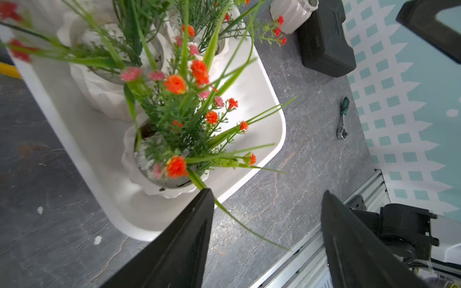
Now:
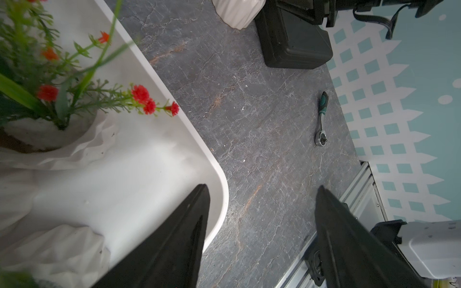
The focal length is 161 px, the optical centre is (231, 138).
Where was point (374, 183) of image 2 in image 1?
[386, 190]
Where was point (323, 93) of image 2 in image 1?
[345, 98]
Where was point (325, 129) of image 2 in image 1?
[346, 127]
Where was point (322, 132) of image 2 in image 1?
[343, 127]
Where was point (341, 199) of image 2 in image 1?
[357, 192]
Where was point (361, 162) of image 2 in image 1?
[375, 169]
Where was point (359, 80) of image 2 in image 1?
[375, 94]
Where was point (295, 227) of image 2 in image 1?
[318, 198]
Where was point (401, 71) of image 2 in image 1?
[413, 87]
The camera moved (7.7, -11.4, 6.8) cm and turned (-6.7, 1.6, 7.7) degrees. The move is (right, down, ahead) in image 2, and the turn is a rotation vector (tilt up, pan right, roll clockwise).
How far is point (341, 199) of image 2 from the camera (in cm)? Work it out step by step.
In image 1: (357, 192)
Lens distortion: small
With the camera's turn undone = (357, 192) rotated by (6.7, -1.6, -7.7) degrees = (351, 155)
Parallax in y = 155 - 199 = -44 px
Pixels from centre = 155 - 138 = 17 px
Depth = (focal length * move down - pixels from centre * move ahead) / parallax = (161 * (-11.4) - 17 * 6.8) / (-44) = (-1835.4 - 115.6) / (-44) = -1951 / (-44) = 44.3 cm
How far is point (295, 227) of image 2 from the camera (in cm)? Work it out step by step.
In image 1: (318, 198)
Lens distortion: small, but non-square pixels can throw off triangulation
Estimated depth ~ 33.7 cm
